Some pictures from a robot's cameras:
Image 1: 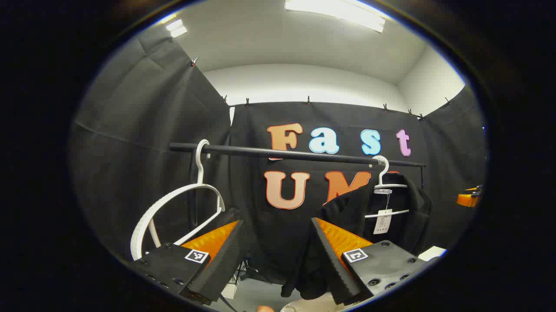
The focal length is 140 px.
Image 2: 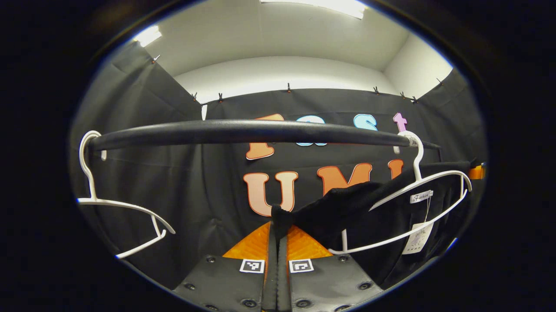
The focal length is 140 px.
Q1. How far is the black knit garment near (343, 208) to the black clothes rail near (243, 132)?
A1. about 14.4 centimeters

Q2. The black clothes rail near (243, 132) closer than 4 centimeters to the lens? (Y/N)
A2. N

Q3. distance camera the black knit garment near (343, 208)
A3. about 14.4 centimeters

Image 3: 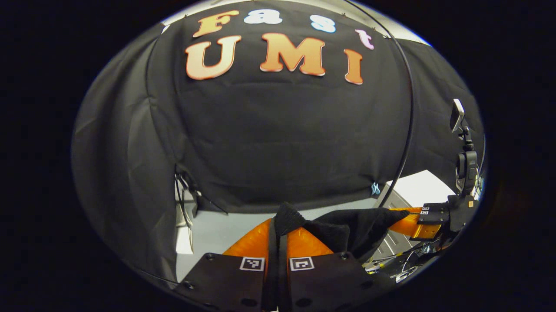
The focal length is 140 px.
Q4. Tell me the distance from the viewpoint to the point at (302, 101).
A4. about 65.5 centimeters

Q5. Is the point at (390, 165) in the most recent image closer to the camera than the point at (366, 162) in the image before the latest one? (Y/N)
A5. N

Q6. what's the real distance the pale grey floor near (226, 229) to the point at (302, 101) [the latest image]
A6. about 105.4 centimeters

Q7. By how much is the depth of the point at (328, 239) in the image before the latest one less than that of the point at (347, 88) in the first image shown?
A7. 148.2 centimeters

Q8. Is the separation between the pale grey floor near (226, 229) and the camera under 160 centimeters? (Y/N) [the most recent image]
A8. Y

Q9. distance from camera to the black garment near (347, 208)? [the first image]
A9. about 33.5 centimeters

